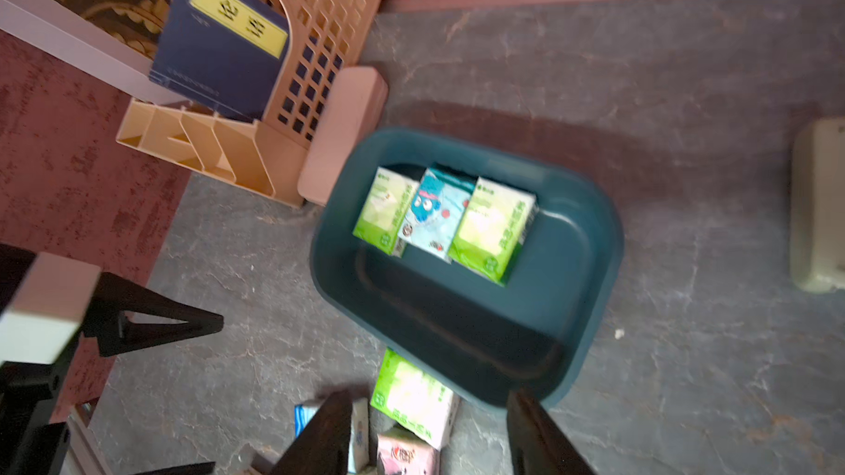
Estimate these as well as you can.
- Scanning this photo from bottom to top, which of the green packet at (487, 242) or the blue book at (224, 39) do you reach last?
(A) the blue book
(B) the green packet
- A
- Reading this image like a line of English text, which would you reach first, the blue book or the green packet at (487, 242)?
(A) the green packet
(B) the blue book
- B
- Suppose the green packet at (487, 242) stays put and the blue book is blown away from it. Would the blue book drift to the right in the photo?
(A) no
(B) yes
- A
